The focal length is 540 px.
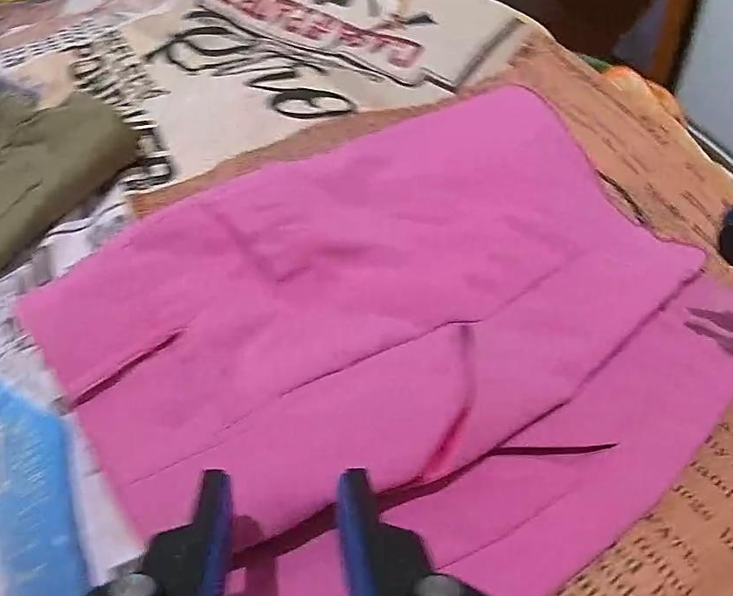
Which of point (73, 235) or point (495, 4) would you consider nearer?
point (73, 235)

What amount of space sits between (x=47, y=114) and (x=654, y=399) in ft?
1.48

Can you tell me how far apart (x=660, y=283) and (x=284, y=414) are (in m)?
0.21

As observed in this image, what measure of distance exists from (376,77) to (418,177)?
0.665 ft

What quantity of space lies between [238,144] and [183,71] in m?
0.18

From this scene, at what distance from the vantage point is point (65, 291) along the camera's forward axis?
19.6 cm

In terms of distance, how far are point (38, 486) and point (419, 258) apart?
0.20 metres

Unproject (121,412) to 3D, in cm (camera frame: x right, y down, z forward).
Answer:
(-8.6, 4.0, 17.3)

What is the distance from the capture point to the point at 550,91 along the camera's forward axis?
1.410 ft

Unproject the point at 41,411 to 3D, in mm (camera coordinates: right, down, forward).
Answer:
(-148, 50, 210)

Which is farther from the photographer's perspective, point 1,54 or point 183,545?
point 1,54

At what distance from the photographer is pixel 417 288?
235mm

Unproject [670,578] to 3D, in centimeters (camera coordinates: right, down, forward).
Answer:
(10.3, 8.6, 13.7)

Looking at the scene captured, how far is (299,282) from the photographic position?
0.720 ft

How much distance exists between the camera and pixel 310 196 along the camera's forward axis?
0.26 m

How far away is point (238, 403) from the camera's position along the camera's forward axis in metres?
0.18

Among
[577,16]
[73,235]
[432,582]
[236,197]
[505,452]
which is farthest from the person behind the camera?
[577,16]

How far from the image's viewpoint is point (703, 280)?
0.27m

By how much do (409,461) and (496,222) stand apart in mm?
149

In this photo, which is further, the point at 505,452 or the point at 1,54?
the point at 1,54

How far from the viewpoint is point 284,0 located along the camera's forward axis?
0.51 meters

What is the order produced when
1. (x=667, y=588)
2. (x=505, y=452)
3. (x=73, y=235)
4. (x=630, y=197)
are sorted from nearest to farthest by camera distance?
(x=667, y=588) → (x=505, y=452) → (x=73, y=235) → (x=630, y=197)

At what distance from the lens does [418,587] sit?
0.244ft
